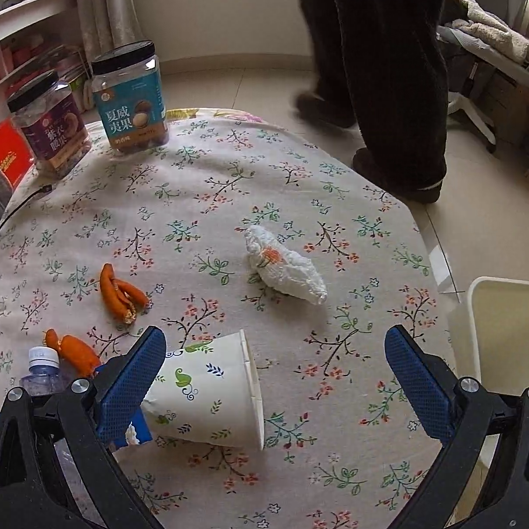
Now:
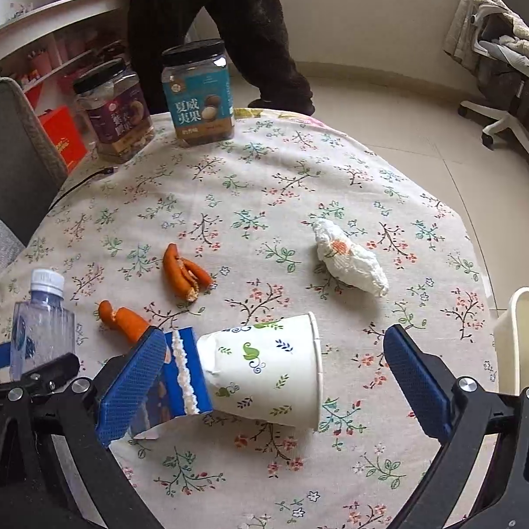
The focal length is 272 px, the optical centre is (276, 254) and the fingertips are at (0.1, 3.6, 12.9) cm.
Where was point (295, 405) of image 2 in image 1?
[233, 428]
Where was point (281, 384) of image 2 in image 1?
[216, 409]
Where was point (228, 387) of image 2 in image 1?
[166, 414]
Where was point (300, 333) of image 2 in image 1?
[230, 355]
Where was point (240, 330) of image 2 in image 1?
[172, 355]
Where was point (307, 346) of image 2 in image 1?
[238, 369]
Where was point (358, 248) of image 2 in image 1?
[291, 254]
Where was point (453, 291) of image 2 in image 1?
[401, 289]
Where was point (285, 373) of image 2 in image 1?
[218, 399]
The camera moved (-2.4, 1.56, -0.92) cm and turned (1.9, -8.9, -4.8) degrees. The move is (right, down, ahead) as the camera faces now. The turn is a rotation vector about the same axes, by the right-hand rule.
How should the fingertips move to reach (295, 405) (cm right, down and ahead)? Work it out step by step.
In image 1: (233, 428)
Lens distortion: too large to triangulate
Estimated depth ≈ 14.1 cm
Right of the camera ≈ 1.1 cm
Down from the camera ≈ 8.8 cm
Offset = (right, down, depth) − fingertips = (1.1, 8.8, 14.1) − (0.1, 3.6, 12.9) = (1.0, 5.2, 1.2) cm
Is that point where the fingertips would close? no
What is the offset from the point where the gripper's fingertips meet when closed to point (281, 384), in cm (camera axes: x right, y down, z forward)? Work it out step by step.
In image 1: (216, 409)
Lens distortion: too large to triangulate
Estimated depth ≈ 14.5 cm
Right of the camera ≈ 0.3 cm
Down from the camera ≈ 7.5 cm
Offset = (right, down, depth) − fingertips = (0.3, 7.5, 14.5) − (0.1, 3.6, 12.9) = (0.2, 3.9, 1.6) cm
Is that point where the fingertips would close? no
